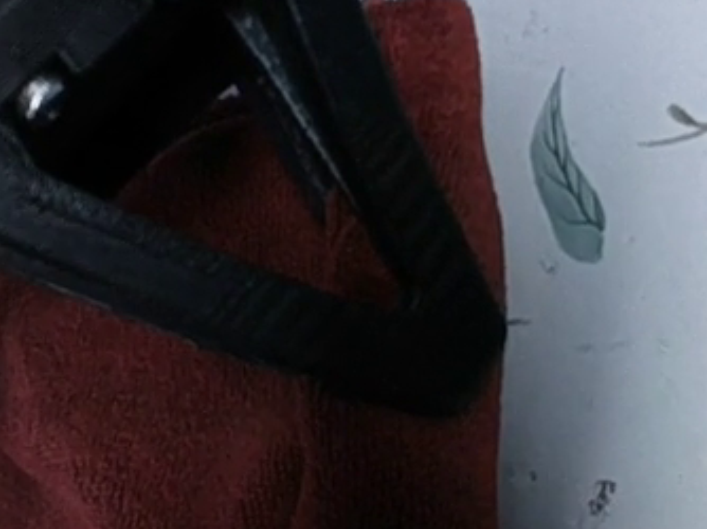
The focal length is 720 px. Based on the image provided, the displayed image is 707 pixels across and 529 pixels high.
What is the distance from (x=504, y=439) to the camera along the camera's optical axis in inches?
4.16

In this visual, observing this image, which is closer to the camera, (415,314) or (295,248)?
(415,314)

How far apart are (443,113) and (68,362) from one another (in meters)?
0.084

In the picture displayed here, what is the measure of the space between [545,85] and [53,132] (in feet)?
0.250

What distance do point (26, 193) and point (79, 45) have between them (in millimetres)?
16

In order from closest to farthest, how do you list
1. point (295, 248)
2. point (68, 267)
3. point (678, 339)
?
point (68, 267) → point (678, 339) → point (295, 248)

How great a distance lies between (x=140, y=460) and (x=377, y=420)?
0.043 m

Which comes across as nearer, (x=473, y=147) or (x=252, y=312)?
(x=252, y=312)

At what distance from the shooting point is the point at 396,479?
9.5cm

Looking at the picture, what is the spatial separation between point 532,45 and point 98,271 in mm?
80

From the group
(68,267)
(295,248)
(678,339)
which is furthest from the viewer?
(295,248)

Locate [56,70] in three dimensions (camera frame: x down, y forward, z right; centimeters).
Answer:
(-2.0, 7.1, -3.2)

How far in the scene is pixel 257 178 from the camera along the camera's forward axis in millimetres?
124

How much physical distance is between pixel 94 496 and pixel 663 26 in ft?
0.393

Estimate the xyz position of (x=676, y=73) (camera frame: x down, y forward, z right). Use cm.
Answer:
(-2.9, 10.0, 4.9)

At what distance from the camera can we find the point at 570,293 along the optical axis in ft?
0.341

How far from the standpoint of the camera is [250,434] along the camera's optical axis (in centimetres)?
11.0

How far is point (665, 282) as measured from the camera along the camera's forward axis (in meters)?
0.096

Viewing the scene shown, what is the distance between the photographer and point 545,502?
10.0 centimetres

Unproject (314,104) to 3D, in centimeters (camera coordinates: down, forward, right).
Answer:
(-2.0, 8.9, -0.5)

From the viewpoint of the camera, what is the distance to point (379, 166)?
8.7 centimetres

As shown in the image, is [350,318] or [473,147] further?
[473,147]

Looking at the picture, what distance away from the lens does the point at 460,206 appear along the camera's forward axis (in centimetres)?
10.6
